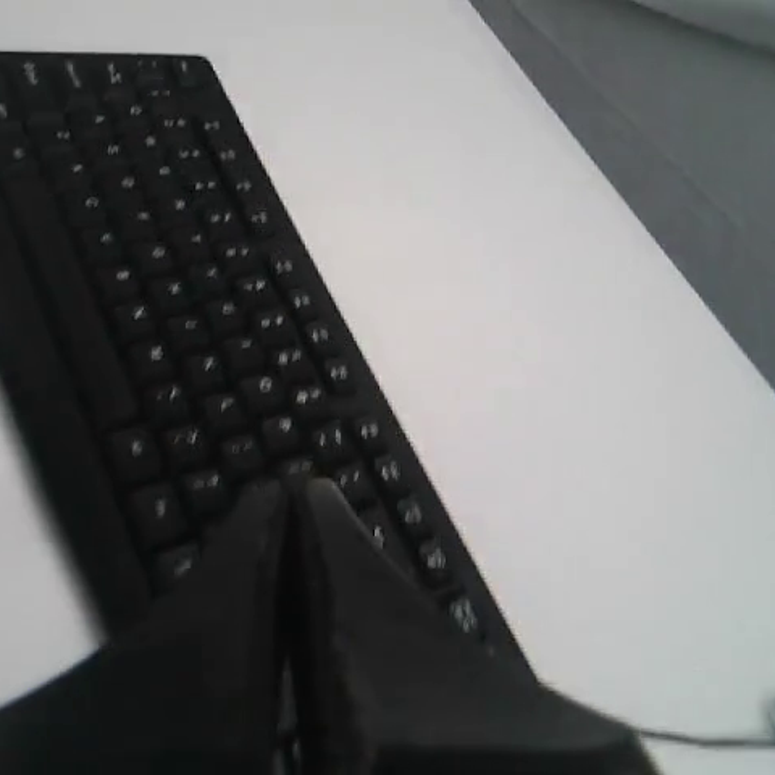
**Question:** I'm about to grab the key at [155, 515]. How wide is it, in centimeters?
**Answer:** 1.7 cm

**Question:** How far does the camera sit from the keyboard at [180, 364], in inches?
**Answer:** 12.0 in

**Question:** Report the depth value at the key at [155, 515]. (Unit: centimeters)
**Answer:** 27.0 cm

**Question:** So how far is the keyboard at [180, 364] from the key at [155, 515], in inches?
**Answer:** 2.4 in

